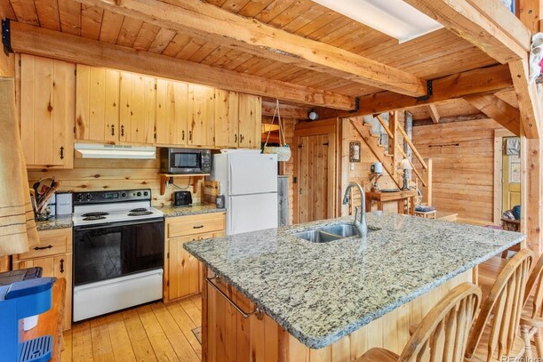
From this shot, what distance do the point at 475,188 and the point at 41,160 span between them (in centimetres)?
773

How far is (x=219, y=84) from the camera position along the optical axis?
9.85ft

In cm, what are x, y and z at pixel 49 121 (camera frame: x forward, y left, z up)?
(239, 186, 50)

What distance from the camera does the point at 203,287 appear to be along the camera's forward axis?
1722 millimetres

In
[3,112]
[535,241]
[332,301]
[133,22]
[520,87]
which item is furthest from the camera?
[535,241]

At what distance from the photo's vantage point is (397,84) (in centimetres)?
296

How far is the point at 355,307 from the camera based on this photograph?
3.26ft

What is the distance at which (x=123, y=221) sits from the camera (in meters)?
2.63

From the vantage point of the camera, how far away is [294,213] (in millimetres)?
5544

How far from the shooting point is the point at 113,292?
264 cm

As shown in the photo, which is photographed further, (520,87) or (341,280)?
(520,87)

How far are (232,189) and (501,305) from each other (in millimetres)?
2450

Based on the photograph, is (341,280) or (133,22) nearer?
(341,280)

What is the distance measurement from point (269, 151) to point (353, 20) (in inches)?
63.9

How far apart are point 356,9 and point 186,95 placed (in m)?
1.92

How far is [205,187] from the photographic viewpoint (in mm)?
3612

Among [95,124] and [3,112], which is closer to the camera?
[3,112]

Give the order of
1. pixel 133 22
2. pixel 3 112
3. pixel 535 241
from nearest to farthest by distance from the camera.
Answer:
pixel 3 112
pixel 133 22
pixel 535 241

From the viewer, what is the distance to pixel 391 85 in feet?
9.58

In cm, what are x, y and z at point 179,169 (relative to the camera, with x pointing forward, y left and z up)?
(314, 101, 13)

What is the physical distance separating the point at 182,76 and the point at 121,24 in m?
0.74

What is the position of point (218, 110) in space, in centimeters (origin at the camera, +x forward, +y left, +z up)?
(327, 61, 81)

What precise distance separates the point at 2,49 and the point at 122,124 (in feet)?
3.11
